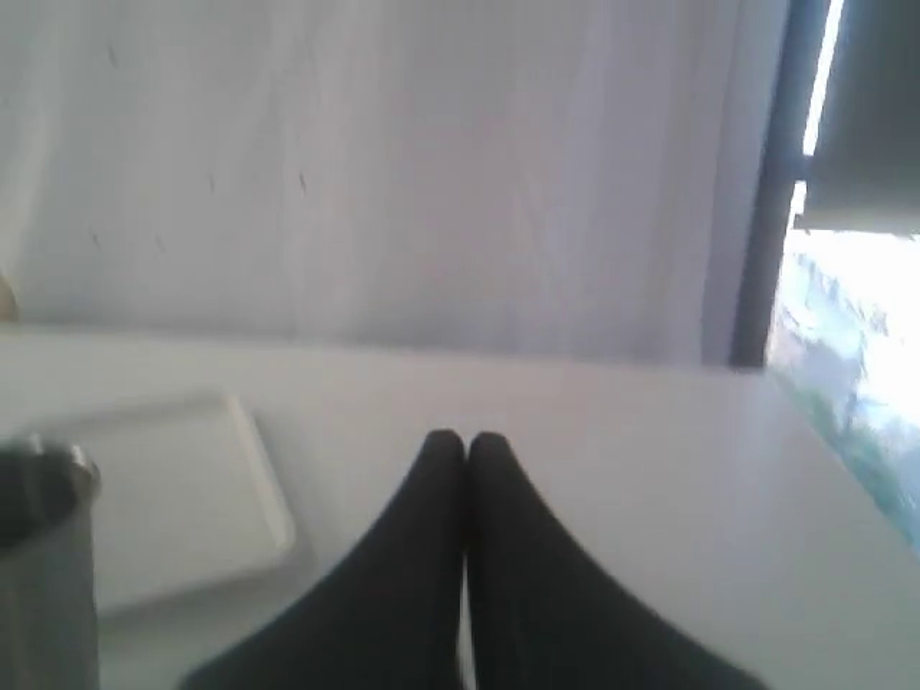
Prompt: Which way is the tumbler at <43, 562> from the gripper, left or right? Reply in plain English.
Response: Aligning the TCP with the tumbler at <43, 562> requires a shift to the left.

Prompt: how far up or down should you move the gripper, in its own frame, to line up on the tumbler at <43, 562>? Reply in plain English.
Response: The up/down offset of the tumbler at <43, 562> from the tool axis, in the end effector's frame, is 0.116 m down.

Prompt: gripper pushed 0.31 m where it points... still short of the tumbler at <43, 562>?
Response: nope

